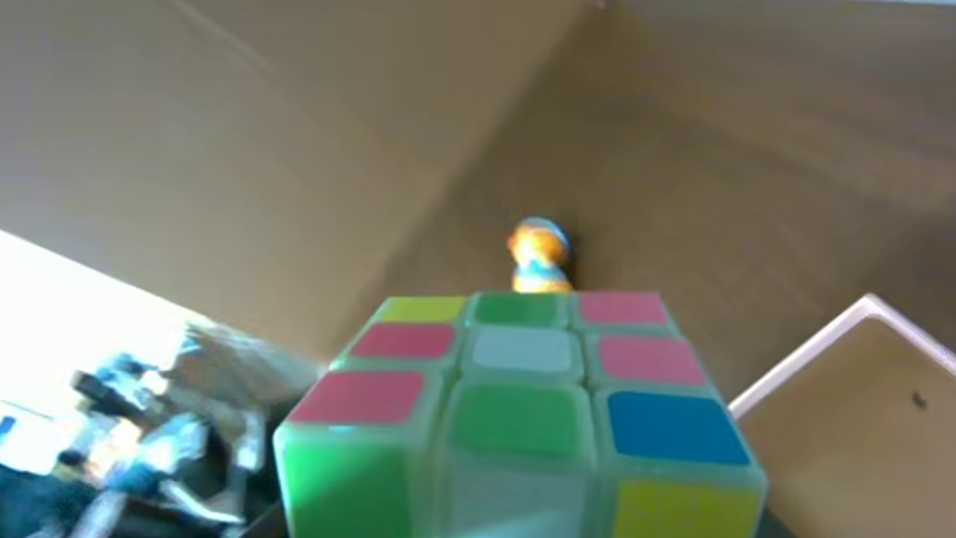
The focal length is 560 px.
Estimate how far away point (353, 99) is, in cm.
82.3
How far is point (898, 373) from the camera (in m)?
0.321
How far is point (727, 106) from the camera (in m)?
0.541
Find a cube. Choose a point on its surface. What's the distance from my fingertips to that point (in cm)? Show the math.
Where the fingertips would meet: at (488, 498), depth ~ 9.5 cm
Cube: at (679, 473), depth ~ 6.1 cm
Forward = object depth - fingertip depth = 6.1 - 9.5 = -3.4 cm
Right of the fingertips ~ 2.1 cm
Down from the fingertips ~ -1.5 cm
Total distance = sqrt(forward**2 + right**2 + down**2) = sqrt((-3.4)**2 + 2.1**2 + (-1.5)**2) = 4.3 cm
